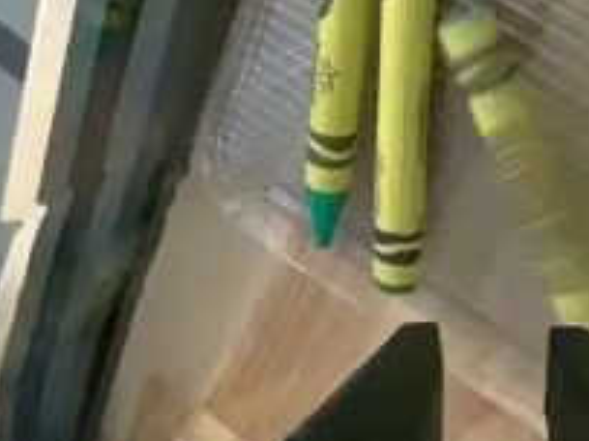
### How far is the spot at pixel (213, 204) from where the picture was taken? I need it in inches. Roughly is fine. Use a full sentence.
The spot at pixel (213, 204) has a depth from the camera of 8 inches.

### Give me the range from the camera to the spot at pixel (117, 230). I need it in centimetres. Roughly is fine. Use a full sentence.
The estimated depth of the spot at pixel (117, 230) from the camera is 20 centimetres.

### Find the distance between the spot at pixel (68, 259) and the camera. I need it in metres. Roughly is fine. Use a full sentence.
The camera sees the spot at pixel (68, 259) at a depth of 0.21 metres.

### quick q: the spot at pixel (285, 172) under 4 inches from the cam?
no

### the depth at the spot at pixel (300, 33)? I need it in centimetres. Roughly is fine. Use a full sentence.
The distance from the camera to the spot at pixel (300, 33) is 17 centimetres.

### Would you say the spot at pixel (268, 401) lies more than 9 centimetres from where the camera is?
yes

